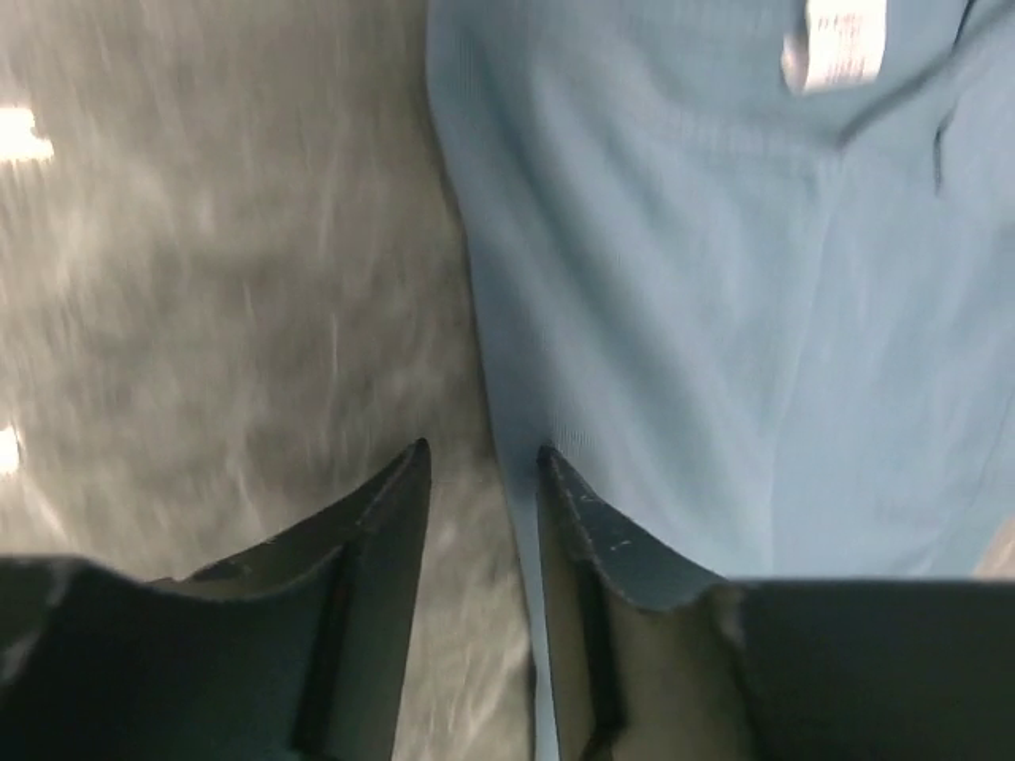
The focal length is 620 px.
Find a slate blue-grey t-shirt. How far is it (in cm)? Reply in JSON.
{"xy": [746, 281], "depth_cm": 18.5}
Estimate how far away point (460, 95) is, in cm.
12.6
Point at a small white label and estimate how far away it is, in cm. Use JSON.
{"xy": [841, 51], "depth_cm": 15.4}
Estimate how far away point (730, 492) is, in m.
0.215
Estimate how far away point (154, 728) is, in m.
0.037
